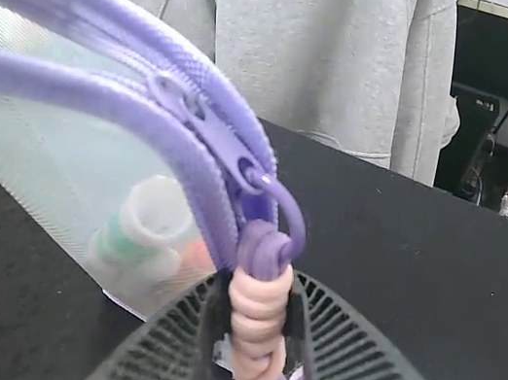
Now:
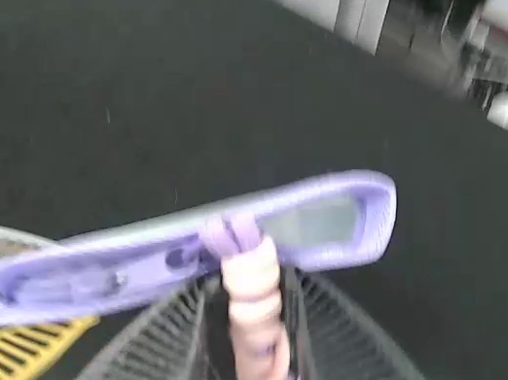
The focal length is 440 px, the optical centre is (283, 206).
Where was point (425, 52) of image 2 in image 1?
hidden
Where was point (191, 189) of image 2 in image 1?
hidden
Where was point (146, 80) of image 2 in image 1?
hidden
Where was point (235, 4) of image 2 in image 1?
[316, 149]
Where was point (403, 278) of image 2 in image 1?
out of view
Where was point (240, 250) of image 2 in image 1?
moved
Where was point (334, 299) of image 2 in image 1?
on the gripper
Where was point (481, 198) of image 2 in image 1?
out of view
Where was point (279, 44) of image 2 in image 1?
[366, 185]
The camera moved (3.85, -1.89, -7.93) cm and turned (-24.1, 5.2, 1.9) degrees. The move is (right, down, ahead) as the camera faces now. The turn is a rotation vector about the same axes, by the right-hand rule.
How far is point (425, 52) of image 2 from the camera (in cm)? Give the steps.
Match in image 1: hidden, so can't triangulate
Depth by eye ≈ 172.3 cm
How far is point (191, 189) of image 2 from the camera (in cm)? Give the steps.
Match in image 1: hidden, so can't triangulate
Depth by eye ≈ 34.8 cm
